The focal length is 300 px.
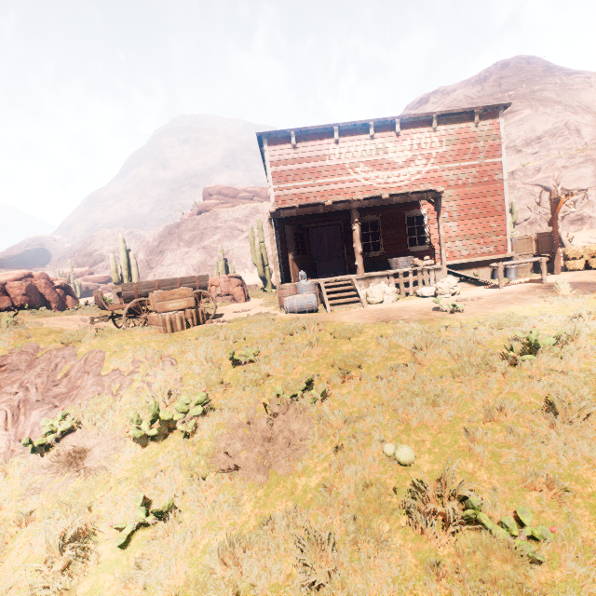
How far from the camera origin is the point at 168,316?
8.05 metres

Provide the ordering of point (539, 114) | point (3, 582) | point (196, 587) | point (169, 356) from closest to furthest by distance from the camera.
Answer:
point (196, 587), point (3, 582), point (169, 356), point (539, 114)

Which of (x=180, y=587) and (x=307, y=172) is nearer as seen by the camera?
(x=180, y=587)

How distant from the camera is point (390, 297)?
10156 mm

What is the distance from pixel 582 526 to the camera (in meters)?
2.57

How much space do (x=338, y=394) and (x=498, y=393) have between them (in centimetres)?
230

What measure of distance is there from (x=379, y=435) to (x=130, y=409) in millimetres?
4664

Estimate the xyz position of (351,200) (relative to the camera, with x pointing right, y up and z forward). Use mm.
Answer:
(1883, 3421, 10477)

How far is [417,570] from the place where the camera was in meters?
2.54

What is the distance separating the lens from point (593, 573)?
7.25 ft

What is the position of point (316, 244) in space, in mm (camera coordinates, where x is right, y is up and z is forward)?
(1255, 3700, 20594)

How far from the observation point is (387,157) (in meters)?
12.5

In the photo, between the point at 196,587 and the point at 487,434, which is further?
the point at 487,434

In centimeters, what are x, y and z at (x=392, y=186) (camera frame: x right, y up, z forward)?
(400, 471, 1260)

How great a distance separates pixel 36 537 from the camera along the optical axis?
11.8 ft

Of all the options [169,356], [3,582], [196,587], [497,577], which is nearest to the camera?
[497,577]

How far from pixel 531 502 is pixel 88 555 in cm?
461

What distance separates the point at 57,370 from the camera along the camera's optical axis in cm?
651

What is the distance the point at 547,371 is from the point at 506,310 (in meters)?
3.22

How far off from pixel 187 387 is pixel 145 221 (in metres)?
85.5

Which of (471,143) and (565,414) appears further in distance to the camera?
(471,143)

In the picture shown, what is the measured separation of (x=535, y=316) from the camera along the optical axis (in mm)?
6535

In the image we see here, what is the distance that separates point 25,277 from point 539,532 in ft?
61.6
